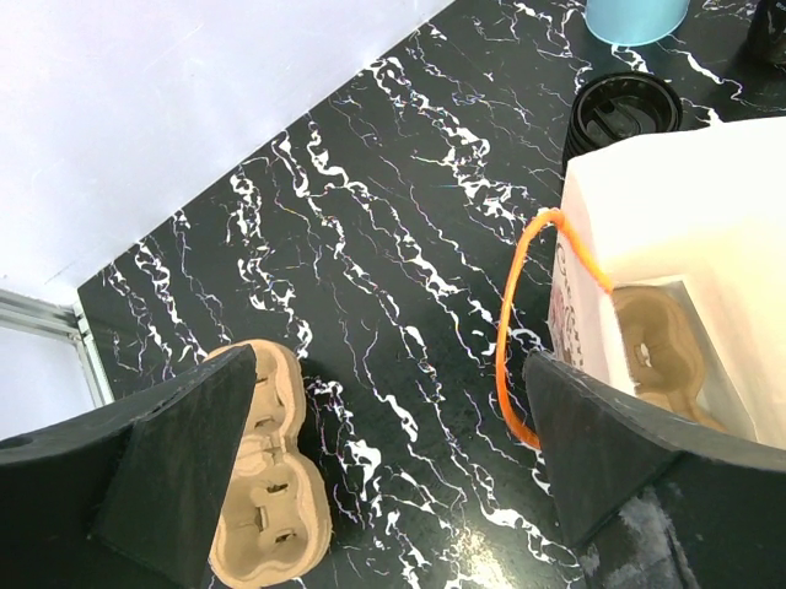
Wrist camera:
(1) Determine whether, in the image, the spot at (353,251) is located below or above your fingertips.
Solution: The spot at (353,251) appears above the fingertips in the image.
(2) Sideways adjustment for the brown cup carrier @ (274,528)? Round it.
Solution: Should be 11 centimetres left.
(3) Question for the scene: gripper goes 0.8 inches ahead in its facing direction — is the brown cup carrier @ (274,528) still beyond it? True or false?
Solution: true
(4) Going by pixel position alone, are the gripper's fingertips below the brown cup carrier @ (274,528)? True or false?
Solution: False.
